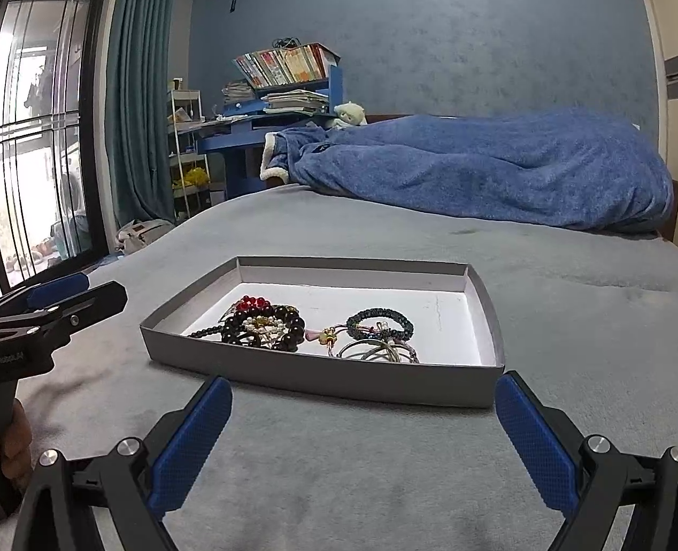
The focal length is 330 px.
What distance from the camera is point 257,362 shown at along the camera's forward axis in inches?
8.78

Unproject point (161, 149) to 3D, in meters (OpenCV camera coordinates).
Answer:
(-1.215, -0.858, 1.891)

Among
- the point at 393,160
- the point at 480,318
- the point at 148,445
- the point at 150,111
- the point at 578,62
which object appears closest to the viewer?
the point at 148,445

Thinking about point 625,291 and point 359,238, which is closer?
point 625,291

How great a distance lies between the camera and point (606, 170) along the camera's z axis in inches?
26.21

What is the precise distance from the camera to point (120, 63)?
1.376 meters

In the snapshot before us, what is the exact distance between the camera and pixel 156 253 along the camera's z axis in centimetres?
56.3

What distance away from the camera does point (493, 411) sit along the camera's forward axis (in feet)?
0.640

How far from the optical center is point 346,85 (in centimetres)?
171.4

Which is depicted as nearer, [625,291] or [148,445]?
[148,445]

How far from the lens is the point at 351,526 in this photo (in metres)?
0.128

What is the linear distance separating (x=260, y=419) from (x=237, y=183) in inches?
79.83

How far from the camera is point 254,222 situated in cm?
75.9

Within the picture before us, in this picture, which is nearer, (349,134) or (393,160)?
(393,160)

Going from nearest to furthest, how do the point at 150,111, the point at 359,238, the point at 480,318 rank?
the point at 480,318 → the point at 359,238 → the point at 150,111

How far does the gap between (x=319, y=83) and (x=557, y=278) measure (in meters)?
1.662

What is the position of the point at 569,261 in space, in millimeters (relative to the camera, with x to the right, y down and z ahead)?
(404, -29, 478)

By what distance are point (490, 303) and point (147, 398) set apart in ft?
0.982

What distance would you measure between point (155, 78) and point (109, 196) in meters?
0.834

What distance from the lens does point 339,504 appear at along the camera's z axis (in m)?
0.141

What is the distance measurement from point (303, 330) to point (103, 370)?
20.4cm

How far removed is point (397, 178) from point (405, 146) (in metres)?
0.170

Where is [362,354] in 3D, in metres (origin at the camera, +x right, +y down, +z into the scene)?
(0.019, 0.066, 0.267)
